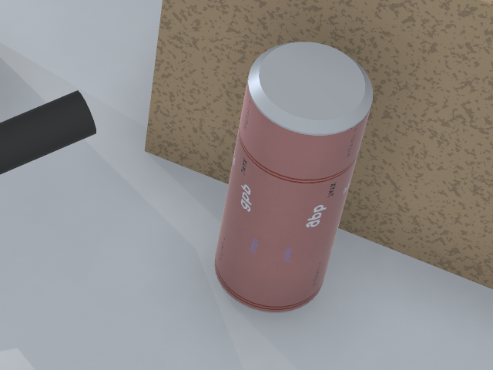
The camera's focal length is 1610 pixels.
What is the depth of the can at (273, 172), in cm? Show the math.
True size ≈ 5.2 cm
Edge pixels: (232, 161), (346, 192)
Size in the image = √((346 − 232)² + (192 − 161)²) = 118 px
Distance from the camera = focal length × true size ÷ size in the image = 1610 × 5.2 ÷ 118 = 70.9 cm
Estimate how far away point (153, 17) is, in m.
0.875
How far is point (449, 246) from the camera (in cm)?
77.4
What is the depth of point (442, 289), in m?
0.779
